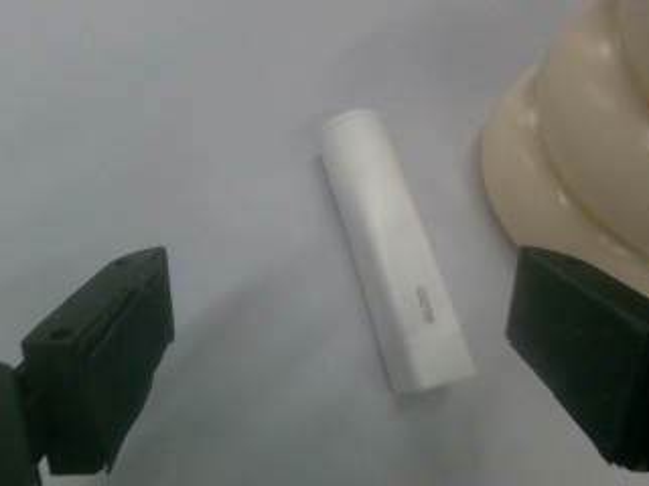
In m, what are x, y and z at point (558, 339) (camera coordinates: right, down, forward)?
(0.044, 0.018, 0.085)

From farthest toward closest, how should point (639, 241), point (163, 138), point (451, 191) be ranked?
point (451, 191)
point (163, 138)
point (639, 241)

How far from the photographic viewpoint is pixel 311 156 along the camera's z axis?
16.2 centimetres

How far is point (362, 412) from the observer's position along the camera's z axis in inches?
5.14

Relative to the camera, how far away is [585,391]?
0.08 m

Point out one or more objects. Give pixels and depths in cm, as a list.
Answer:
- short white stick (396,294): 12.7 cm
- cream duck-shaped pen cup (617,152): 11.7 cm

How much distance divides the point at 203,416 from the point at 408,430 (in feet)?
0.20

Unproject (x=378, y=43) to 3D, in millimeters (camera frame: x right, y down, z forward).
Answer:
(23, -88, 195)

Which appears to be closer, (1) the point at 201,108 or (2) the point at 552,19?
(1) the point at 201,108

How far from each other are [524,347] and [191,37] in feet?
0.52

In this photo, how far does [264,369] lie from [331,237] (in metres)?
0.05

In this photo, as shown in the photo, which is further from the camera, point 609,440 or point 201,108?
point 201,108

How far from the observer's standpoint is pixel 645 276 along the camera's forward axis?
0.14 meters

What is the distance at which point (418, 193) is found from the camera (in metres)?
0.17

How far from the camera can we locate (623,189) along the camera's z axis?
0.12 m

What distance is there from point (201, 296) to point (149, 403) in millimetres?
33

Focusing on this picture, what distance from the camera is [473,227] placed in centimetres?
16.8

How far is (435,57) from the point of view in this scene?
0.20 m
